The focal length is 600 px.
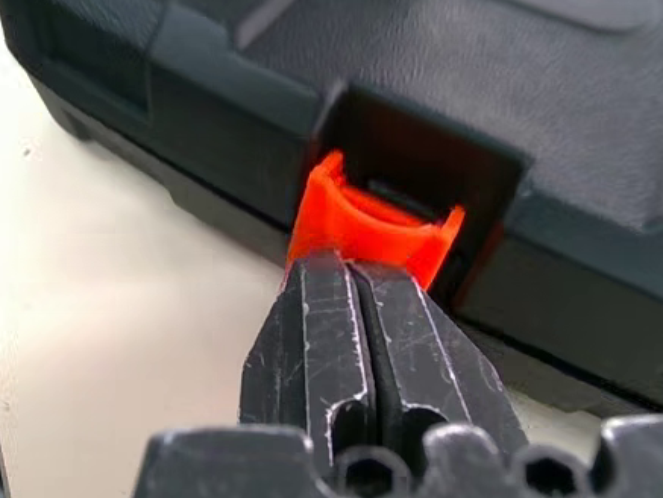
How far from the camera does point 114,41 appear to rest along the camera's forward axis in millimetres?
129

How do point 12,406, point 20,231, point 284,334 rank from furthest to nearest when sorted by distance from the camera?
1. point 20,231
2. point 12,406
3. point 284,334

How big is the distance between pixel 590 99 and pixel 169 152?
0.306ft

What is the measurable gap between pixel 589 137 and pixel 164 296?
0.107 m

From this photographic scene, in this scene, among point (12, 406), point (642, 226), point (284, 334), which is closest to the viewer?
point (284, 334)

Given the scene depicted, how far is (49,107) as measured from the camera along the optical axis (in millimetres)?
172

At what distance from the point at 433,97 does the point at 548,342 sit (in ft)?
0.173

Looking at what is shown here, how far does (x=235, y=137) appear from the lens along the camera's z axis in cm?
12.6

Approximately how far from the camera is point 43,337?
0.150 metres

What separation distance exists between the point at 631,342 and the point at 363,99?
0.217ft

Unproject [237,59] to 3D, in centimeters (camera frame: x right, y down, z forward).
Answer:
(-1.9, -3.8, 12.0)

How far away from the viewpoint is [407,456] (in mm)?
62

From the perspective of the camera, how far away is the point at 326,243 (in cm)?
11.7

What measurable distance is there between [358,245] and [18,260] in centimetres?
10.5

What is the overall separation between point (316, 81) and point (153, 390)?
0.274ft

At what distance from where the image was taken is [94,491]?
0.133 meters

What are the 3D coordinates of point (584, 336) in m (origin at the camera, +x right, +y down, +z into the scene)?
(0.048, 0.016, 0.115)

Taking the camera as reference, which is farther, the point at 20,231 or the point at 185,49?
the point at 20,231

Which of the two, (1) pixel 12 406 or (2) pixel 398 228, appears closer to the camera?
(2) pixel 398 228

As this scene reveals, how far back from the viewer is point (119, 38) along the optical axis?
12.7cm

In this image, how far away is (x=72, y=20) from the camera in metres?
0.133

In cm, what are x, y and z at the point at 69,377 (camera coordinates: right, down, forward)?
(-6.5, 3.2, 14.5)

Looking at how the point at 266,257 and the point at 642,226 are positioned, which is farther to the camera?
the point at 266,257
